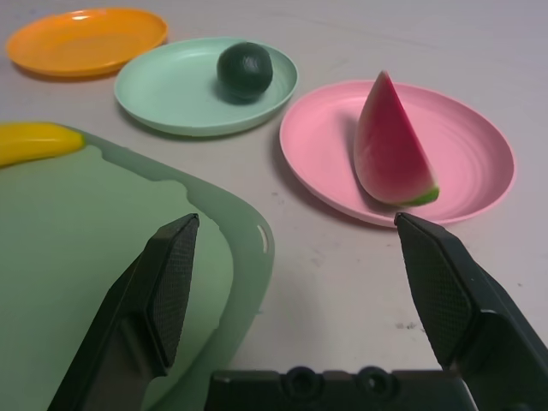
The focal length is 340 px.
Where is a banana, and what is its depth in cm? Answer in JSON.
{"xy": [26, 141], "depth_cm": 28.6}
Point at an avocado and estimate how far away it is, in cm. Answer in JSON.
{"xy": [244, 64], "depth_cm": 33.5}
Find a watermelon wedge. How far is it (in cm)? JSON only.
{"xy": [395, 173], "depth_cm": 23.2}
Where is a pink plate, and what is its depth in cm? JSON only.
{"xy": [471, 156], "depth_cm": 29.9}
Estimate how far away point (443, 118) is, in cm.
32.7
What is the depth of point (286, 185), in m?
0.288
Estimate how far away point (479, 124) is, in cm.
30.7
